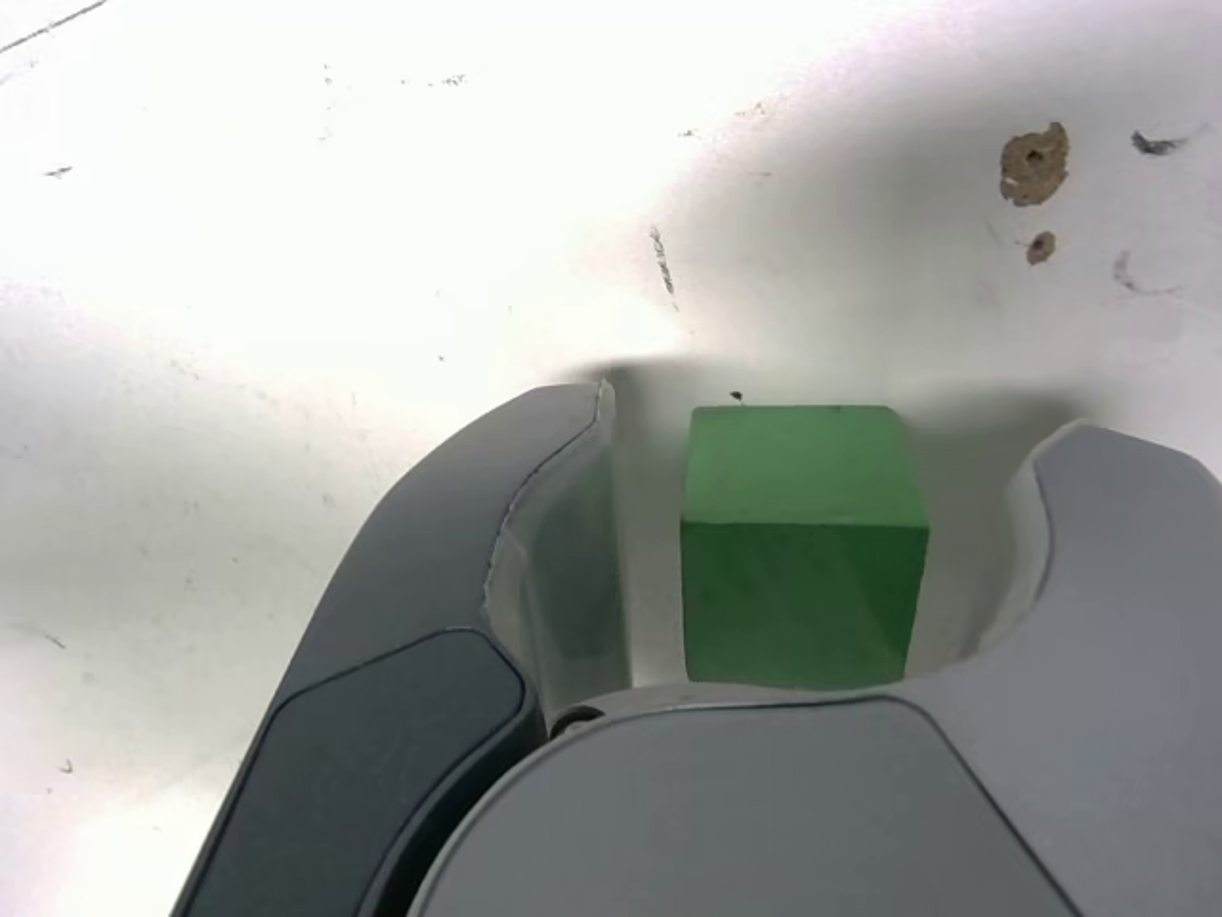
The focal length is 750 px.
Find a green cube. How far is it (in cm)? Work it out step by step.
Position in the image: (802, 545)
Opposite edges: (680, 544), (926, 549)
Size in the image = √((926 − 680)² + (549 − 544)²) = 246 px
True size ≈ 3.9 cm
Depth = focal length × true size ÷ size in the image = 750 × 3.9 ÷ 246 = 11.9 cm
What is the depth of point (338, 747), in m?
0.066
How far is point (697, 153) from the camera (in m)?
0.128
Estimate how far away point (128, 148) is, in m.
0.143
